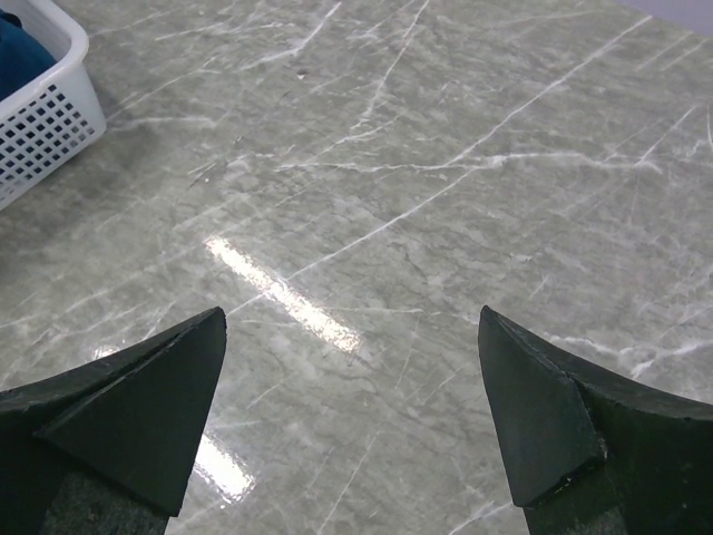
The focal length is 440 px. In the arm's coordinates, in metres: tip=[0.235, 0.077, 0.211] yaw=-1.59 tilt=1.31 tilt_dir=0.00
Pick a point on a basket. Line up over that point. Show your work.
Basket: at (52, 117)
Going straight down, the gripper lands at: (379, 403)
Offset right in the picture ≈ -0.293 m
Offset up in the picture ≈ 0.240 m
Picture right, in the arm's axes = (cos(yaw), sin(yaw)) = (cos(-1.59), sin(-1.59)) = (-0.019, -1.000)
Picture up, in the arm's axes = (-sin(yaw), cos(yaw)) = (1.000, -0.019)
Move = offset right × picture right + offset up × picture up = -0.293 × (-0.019, -1.000) + 0.240 × (1.000, -0.019) = (0.246, 0.288) m
New position = tip + move = (0.235, 0.077) + (0.246, 0.288) = (0.481, 0.365) m
Length of the move = √(0.246² + 0.288²) = 0.379 m
Lined up already (within 0.02 m)? 0.379 ≥ 0.02, so no
